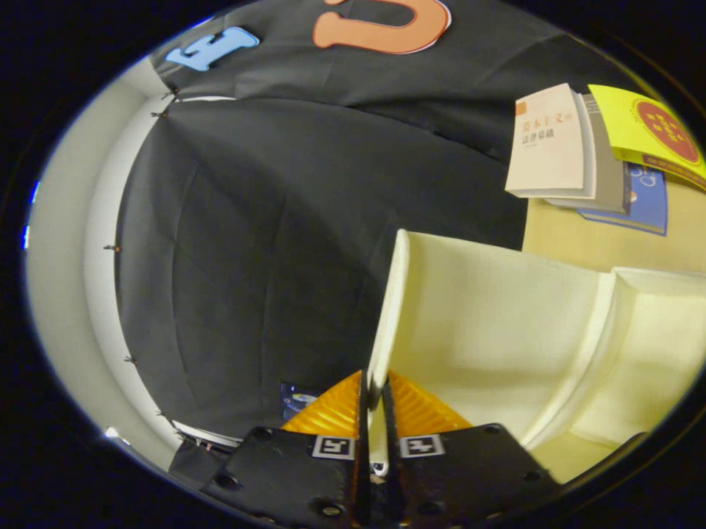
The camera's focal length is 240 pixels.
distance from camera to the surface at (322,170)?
629 mm
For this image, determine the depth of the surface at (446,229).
674 mm
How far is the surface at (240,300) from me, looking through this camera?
662 mm
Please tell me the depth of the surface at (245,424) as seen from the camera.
696 mm
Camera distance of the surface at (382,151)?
623 mm
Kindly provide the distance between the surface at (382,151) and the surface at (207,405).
1281 mm
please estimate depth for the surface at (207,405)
666 mm
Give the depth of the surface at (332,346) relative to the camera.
708 mm
